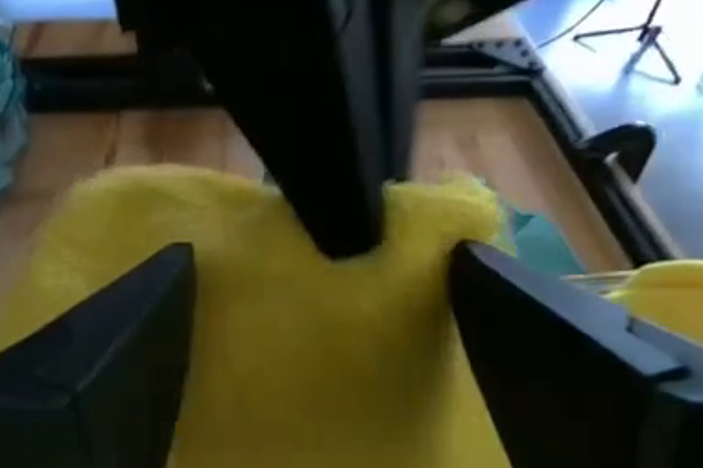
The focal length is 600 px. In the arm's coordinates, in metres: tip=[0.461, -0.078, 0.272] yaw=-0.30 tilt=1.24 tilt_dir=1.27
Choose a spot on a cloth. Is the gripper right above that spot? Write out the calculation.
Cloth: at (334, 409)
Going straight down, the gripper lands at: (332, 286)
Error right in the picture ≈ 0.000 m
Error up in the picture ≈ -0.015 m
Picture right, in the arm's axes = (cos(yaw), sin(yaw)) = (cos(-0.30), sin(-0.30)) = (0.955, -0.296)
Picture up, in the arm's axes = (-sin(yaw), cos(yaw)) = (0.296, 0.955)
Move = error right · picture right + error up · picture up = 0.000 · (0.955, -0.296) + (-0.015) · (0.296, 0.955) = (-0.004, -0.014) m
New position = tip + move = (0.461, -0.078) + (-0.004, -0.014) = (0.457, -0.092) m
Distance to move = √((-0.004)² + (-0.014)²) = 0.015 m
Lined up (within 0.02 m)? 0.015 < 0.02, so yes
